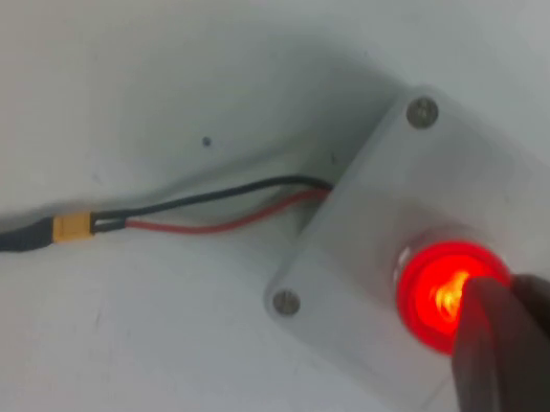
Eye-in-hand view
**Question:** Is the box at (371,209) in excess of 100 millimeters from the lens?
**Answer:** Yes.

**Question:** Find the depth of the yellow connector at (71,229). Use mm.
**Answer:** 247 millimeters.

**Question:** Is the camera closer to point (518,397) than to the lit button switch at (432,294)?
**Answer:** Yes.

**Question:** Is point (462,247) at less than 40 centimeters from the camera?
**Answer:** Yes.

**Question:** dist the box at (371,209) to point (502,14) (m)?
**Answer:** 0.097 meters.

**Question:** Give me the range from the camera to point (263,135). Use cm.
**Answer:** 23.4 centimeters.

